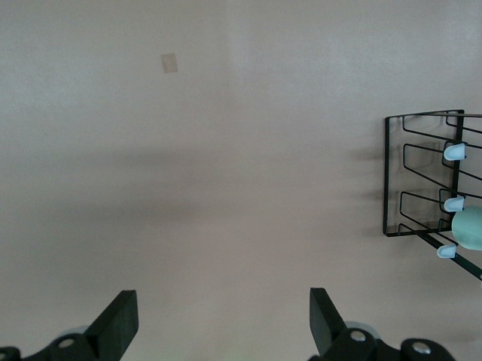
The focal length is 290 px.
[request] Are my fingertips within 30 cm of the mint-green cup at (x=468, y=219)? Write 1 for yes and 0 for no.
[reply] 0
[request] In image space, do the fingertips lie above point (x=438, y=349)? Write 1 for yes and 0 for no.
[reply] 1
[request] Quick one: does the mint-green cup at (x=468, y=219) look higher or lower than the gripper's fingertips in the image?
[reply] higher
